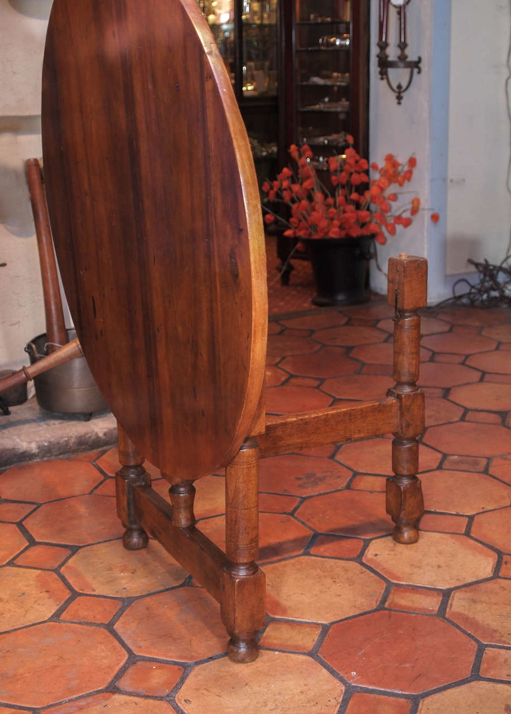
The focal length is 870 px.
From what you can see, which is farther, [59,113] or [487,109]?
[487,109]

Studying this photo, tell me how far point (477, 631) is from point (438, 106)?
10.8 feet

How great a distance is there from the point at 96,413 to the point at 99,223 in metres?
1.31

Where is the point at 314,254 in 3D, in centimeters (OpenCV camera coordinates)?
(33, -57, 486)

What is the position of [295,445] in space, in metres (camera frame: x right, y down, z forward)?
(0.09, 0.20, 1.94)

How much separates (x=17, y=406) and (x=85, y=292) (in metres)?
1.24

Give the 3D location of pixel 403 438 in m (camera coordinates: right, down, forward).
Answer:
(0.37, 0.20, 2.17)

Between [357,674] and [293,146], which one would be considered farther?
[293,146]

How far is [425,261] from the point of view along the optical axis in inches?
82.4

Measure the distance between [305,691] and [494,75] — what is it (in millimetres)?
3836

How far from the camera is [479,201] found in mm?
4805

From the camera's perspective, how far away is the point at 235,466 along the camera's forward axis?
1.69m

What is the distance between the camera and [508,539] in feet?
7.52

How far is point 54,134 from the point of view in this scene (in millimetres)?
2027

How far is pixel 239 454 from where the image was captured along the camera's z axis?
1.68 metres

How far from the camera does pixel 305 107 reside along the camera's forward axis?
5.45 metres

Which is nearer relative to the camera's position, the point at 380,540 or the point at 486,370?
the point at 380,540

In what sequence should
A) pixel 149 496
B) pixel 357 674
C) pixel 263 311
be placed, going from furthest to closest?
pixel 149 496 → pixel 357 674 → pixel 263 311

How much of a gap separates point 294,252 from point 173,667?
4118 mm

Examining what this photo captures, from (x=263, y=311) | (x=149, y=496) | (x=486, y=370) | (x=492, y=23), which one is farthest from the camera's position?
(x=492, y=23)

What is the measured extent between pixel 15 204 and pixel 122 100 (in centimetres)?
154

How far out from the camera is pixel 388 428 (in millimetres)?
2129

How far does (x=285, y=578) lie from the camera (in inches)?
83.9
